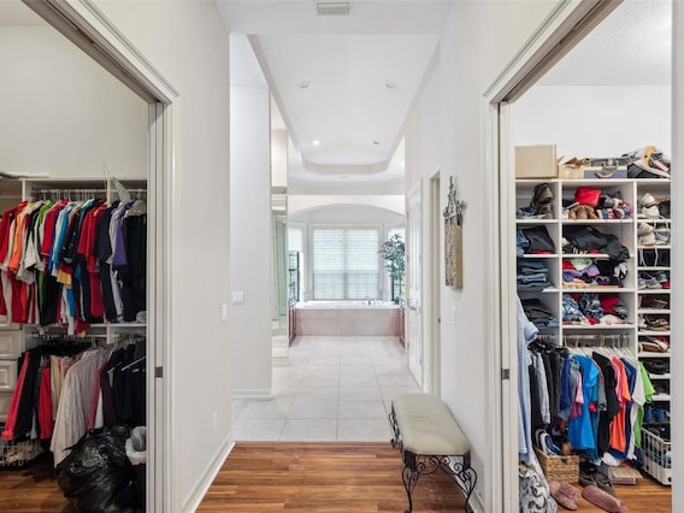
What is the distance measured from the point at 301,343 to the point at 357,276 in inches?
126

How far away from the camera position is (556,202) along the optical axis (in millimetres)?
2781

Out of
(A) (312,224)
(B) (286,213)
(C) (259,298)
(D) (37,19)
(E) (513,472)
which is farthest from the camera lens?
(A) (312,224)

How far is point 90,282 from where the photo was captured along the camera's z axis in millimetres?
2363

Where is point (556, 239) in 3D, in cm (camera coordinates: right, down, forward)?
(158, -13, 279)

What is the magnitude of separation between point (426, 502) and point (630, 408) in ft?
5.19

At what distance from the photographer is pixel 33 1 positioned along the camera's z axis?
1.21 metres

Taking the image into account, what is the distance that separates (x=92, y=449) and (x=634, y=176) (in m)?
3.93

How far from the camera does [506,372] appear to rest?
6.22 ft

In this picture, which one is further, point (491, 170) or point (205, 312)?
point (205, 312)

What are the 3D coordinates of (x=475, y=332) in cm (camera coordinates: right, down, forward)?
(74, 42, 211)

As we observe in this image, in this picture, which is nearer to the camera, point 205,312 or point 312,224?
point 205,312

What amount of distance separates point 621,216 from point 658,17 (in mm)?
1271

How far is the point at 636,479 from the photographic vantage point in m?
2.59

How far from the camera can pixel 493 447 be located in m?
1.91

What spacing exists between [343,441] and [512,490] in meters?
1.43

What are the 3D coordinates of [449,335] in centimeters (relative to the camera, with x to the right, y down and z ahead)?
(76, 55, 267)

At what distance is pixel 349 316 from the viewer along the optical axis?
736cm

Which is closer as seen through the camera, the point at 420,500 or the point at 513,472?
the point at 513,472

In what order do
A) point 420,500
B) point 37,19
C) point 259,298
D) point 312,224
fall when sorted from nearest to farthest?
point 420,500, point 37,19, point 259,298, point 312,224

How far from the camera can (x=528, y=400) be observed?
7.09 ft

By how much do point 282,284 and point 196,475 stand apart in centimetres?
358

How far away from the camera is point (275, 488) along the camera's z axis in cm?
238
